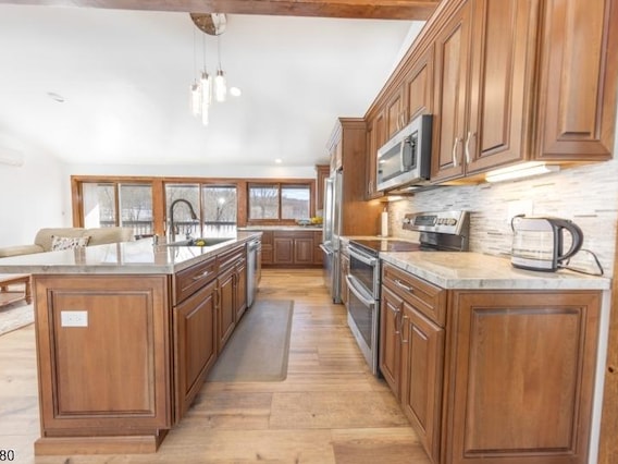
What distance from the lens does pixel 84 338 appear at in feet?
4.20

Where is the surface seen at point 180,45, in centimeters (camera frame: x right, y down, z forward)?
(-145, -210, 310)

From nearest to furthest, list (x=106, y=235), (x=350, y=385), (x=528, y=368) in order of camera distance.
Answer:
(x=528, y=368) < (x=350, y=385) < (x=106, y=235)

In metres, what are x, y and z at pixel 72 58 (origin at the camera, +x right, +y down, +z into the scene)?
(-2.83, -2.08, 3.28)

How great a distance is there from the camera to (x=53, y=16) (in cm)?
270

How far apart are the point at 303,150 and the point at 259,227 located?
1849mm

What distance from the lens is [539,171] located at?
4.36 ft

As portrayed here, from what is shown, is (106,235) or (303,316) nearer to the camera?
(303,316)

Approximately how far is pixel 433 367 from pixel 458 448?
321 mm

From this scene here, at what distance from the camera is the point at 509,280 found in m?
1.09

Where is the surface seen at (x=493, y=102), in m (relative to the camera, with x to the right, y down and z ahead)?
(0.83, -0.58, 1.27)

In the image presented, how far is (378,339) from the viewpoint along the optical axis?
1.87m

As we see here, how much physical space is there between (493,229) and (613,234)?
2.04 ft

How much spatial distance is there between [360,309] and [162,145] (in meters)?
5.01

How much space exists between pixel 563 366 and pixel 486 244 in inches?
31.6

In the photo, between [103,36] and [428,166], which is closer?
[428,166]

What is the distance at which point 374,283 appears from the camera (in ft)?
6.17

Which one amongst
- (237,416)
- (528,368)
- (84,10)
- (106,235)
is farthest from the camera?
(106,235)

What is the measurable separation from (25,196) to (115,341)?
232 inches

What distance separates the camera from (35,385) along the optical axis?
5.92 feet

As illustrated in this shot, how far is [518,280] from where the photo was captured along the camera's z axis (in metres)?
1.08

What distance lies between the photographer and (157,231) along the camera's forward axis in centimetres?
615
